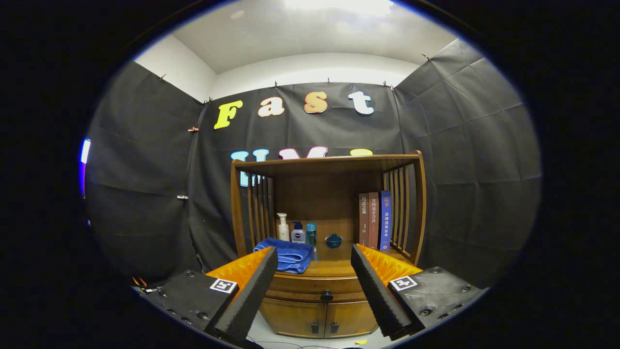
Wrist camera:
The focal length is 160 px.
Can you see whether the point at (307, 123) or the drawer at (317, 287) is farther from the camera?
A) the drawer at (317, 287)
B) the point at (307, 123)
B
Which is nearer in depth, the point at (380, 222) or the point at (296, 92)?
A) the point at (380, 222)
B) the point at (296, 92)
A
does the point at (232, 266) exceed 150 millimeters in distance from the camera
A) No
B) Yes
A
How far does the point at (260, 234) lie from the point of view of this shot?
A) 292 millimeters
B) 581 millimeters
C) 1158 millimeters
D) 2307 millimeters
B
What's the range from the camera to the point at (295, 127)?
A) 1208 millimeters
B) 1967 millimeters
A
